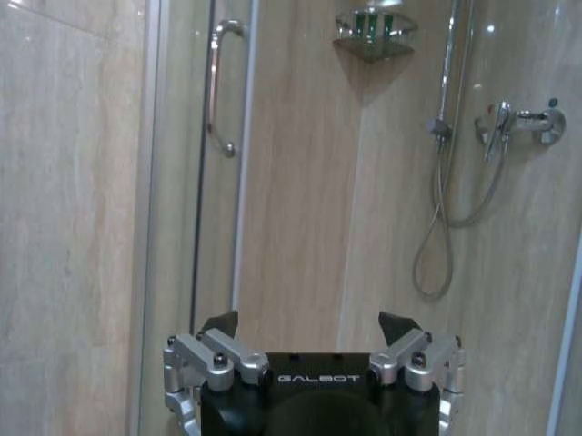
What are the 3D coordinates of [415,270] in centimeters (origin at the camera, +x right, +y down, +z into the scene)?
(41.6, 12.7, 105.7)

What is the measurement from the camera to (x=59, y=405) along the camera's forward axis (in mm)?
736

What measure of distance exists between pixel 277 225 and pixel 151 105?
503 mm

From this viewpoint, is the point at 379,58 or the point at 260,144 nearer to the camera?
the point at 260,144

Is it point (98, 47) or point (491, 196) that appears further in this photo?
point (491, 196)

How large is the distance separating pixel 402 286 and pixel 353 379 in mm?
1038

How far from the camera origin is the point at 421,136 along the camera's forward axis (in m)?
1.065

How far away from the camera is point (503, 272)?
0.852 m

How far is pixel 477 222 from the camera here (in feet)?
2.976

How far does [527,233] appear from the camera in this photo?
0.812 metres

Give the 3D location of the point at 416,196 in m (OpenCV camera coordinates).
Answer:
(0.425, -0.070, 1.070)

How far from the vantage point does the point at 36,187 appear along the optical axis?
66.2 centimetres

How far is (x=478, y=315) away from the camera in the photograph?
89.7 cm

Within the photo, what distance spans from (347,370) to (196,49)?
2.819ft

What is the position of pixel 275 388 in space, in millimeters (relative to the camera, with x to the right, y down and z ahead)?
(-9, 54, 128)

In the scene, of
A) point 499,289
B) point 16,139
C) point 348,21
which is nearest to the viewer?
point 16,139

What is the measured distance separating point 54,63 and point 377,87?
1054 mm

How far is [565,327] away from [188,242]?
0.995 meters

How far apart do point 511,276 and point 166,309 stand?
974mm

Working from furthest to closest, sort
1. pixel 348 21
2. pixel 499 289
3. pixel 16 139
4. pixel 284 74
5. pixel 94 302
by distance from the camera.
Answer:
1. pixel 348 21
2. pixel 284 74
3. pixel 499 289
4. pixel 94 302
5. pixel 16 139

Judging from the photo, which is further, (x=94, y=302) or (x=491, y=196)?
(x=491, y=196)

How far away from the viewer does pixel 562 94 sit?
0.772 meters

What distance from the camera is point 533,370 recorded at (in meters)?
0.797
